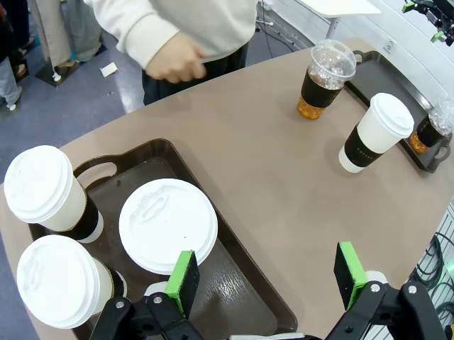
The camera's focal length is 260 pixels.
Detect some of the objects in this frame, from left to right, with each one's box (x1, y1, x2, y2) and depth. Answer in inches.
1. white paper coffee cup: [4, 145, 104, 243], 8.5 in
2. white paper coffee cup: [17, 235, 126, 329], 7.1 in
3. brown plastic tray: [30, 139, 297, 340], 13.9 in
4. clear plastic cup: [297, 40, 356, 120], 15.3 in
5. white paper coffee cup: [338, 93, 414, 173], 13.3 in
6. black plastic tray: [346, 51, 452, 173], 26.0 in
7. clear plastic cup: [410, 94, 454, 153], 17.7 in

